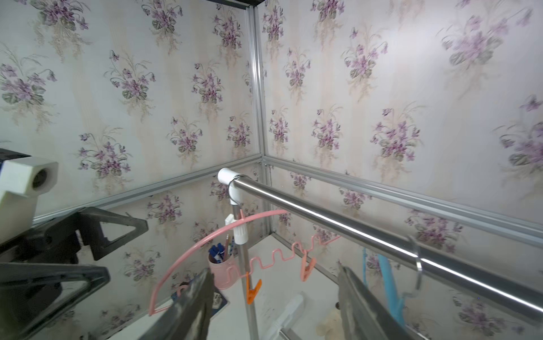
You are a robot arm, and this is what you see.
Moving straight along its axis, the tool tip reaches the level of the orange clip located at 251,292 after 7.6 in.
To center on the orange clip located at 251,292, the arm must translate left.
